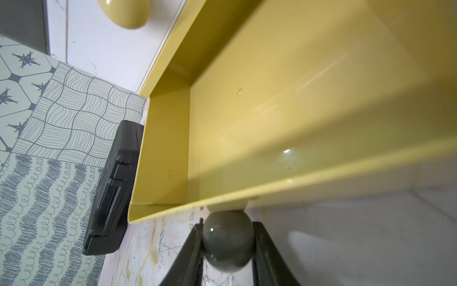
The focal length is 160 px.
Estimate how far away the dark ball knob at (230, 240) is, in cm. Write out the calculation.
Actual size: about 2.4 cm
Edges: (203, 242), (253, 240)
Size in pixels = sqrt((253 - 203)^2 + (242 - 240)^2) = 50 px
Distance from the camera = focal length * actual size / size in pixels = 160 * 2.4 / 50 = 7.7 cm
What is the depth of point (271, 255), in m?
0.07
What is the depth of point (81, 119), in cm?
49.4
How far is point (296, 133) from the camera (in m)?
0.10
